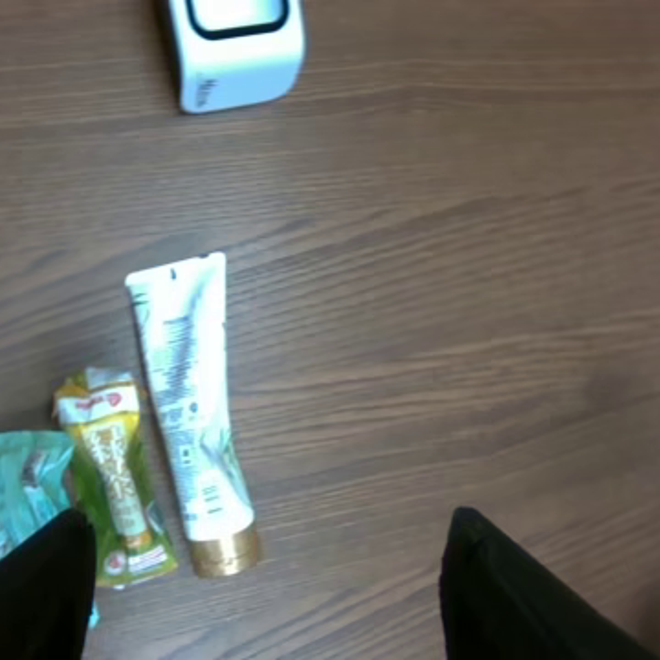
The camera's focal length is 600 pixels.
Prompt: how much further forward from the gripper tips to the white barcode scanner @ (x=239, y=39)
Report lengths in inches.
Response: 14.7 inches

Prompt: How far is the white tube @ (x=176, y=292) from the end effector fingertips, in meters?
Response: 0.330 meters

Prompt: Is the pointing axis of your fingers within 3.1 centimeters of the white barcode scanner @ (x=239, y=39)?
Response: No

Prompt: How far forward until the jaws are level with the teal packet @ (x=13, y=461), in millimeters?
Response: 225 millimeters

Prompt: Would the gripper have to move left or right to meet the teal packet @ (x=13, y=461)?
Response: Left

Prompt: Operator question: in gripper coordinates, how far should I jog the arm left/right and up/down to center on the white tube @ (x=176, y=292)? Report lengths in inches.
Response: Left 2.3 inches, down 3.4 inches

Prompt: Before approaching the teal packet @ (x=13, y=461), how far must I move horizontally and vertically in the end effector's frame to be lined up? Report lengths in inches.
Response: Left 6.0 inches, down 6.4 inches

